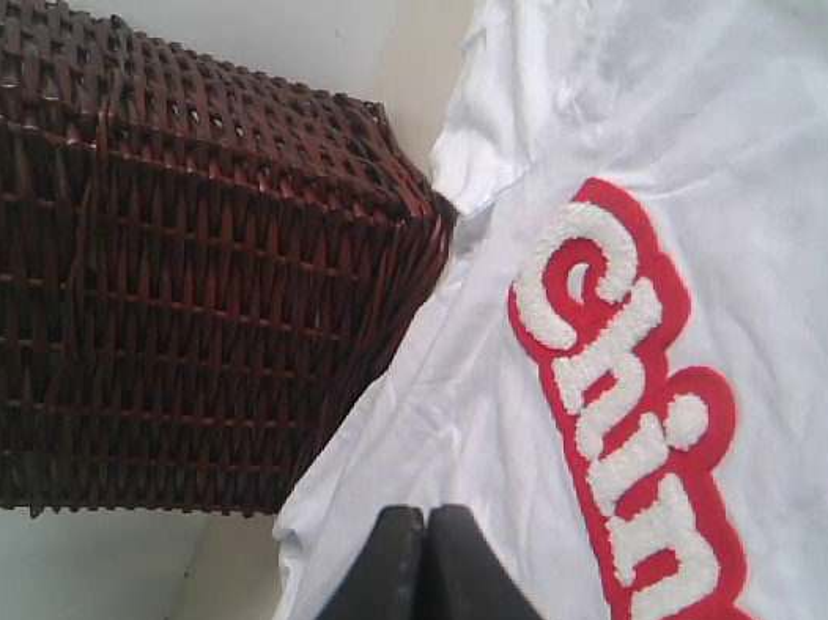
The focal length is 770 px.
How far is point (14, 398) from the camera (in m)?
0.462
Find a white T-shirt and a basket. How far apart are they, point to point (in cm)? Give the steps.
White T-shirt: at (680, 444), depth ≈ 27.7 cm
Basket: at (183, 247), depth ≈ 43.9 cm
Gap across the image ≈ 24.4 cm
Depth gap = 43.9 - 27.7 = 16.2 cm
Distance = √(gap across the image² + depth gap²) = √(24.4² + 16.2²) = 29.3 cm
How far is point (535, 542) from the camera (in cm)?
34.0
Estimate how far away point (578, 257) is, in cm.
34.5
